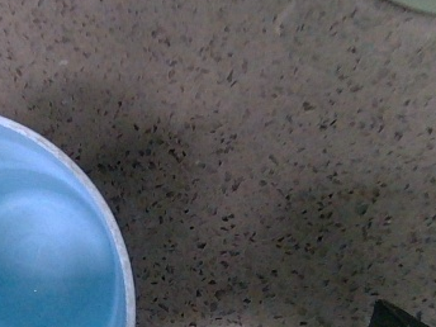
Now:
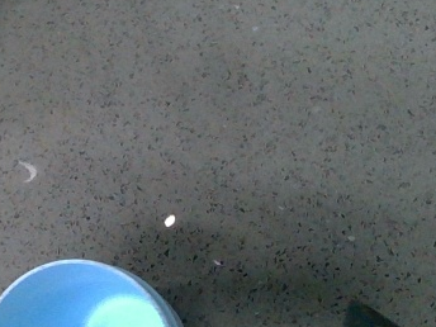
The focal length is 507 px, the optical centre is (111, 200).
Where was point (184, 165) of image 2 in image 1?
out of view
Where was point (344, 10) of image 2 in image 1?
out of view
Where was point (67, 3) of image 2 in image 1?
out of view
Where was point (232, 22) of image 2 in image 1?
out of view
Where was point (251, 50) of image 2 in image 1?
out of view
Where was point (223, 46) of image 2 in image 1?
out of view
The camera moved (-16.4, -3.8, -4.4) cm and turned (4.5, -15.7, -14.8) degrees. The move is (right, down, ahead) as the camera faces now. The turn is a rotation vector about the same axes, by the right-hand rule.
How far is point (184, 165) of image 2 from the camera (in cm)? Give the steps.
Match in image 1: out of view, so can't triangulate
Depth by eye ≈ 28.5 cm
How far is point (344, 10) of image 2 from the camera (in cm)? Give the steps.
Match in image 1: out of view, so can't triangulate
Depth by eye ≈ 27.3 cm
